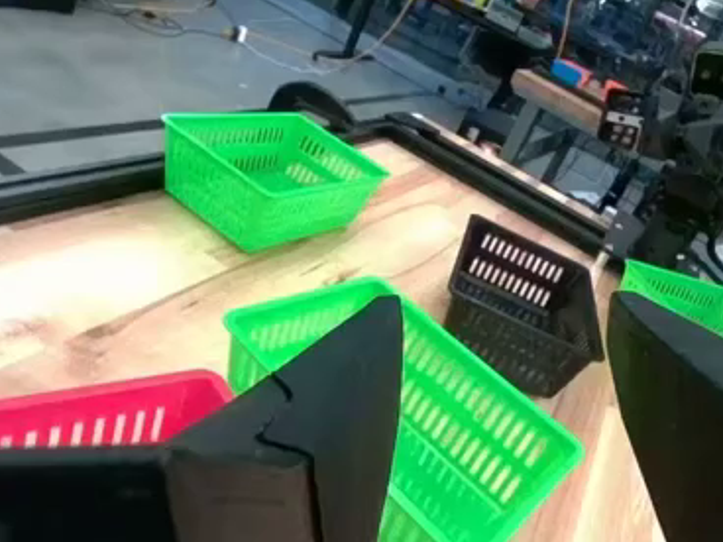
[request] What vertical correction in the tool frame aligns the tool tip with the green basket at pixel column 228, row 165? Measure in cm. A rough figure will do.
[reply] Go 6 cm down.
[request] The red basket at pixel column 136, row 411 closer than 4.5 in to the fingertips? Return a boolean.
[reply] False
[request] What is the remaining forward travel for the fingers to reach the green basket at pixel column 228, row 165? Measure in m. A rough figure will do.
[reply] Something like 0.32 m.
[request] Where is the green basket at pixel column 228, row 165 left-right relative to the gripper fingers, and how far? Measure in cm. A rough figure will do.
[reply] Just about 16 cm to the left.
